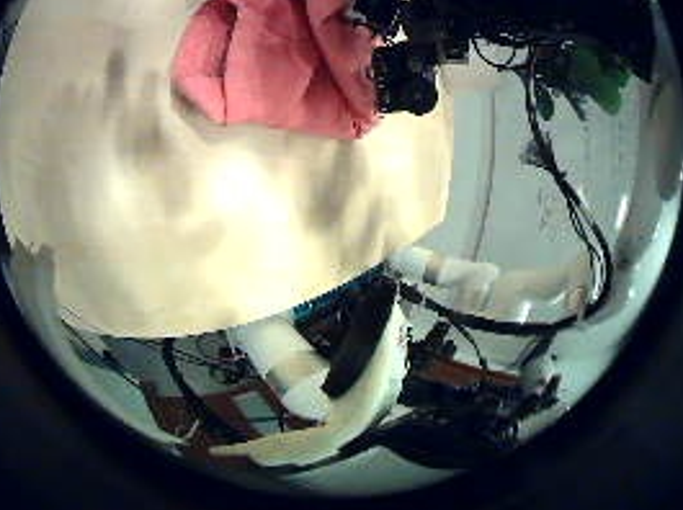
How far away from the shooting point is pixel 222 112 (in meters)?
0.096

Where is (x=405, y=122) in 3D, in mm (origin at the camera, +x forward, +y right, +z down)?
(372, 162, -291)

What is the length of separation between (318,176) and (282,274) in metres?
0.159

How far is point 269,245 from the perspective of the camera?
269mm

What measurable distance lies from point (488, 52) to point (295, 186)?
2.463ft

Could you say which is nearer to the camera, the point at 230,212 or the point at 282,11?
the point at 282,11

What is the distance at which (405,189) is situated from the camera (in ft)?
1.567

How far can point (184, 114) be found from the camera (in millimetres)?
118

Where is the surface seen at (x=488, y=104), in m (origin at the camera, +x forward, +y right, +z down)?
(0.748, 0.922, -0.737)

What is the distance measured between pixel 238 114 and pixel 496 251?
1469 mm

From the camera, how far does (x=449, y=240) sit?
4.265ft

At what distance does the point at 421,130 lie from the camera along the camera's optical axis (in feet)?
1.434

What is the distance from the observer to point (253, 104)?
108 mm

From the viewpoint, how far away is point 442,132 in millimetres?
551

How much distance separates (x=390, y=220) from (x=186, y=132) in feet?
1.436

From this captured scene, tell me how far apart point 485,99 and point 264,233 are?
1.351 metres

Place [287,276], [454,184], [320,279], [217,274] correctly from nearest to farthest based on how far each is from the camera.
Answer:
1. [217,274]
2. [287,276]
3. [320,279]
4. [454,184]

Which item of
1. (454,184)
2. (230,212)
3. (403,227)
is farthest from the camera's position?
(454,184)

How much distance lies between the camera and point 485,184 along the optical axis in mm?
999

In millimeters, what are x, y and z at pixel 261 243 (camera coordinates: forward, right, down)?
(259, -104, -9)

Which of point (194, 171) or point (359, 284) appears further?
point (359, 284)

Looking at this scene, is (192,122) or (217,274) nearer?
(192,122)

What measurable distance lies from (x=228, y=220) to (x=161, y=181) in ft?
0.283
